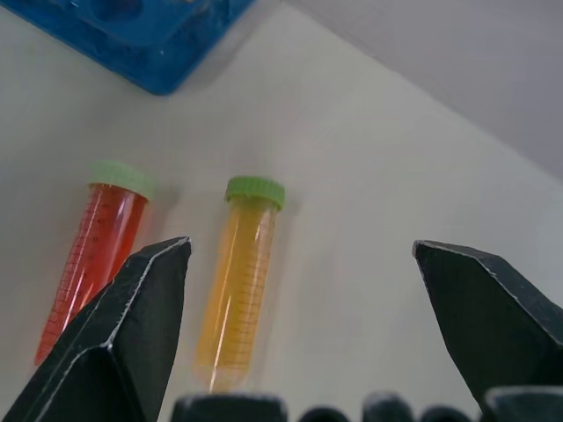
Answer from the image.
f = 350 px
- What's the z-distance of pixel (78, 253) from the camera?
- 17.5 centimetres.
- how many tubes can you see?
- Two
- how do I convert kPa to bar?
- Divide the kPa value by 100 to get bar.
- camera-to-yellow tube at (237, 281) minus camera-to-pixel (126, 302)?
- 12.2 centimetres.
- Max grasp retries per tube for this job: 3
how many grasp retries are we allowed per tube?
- 3 retries
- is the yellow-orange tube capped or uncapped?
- Capped
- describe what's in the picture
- A red tube and a yellow-orange tube with green caps are on a pale surface between dark gripper fingers, with part of a blue object at the top left.
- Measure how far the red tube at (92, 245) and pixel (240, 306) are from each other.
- 8.2 centimetres.
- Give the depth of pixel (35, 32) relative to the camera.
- 23.7 centimetres.
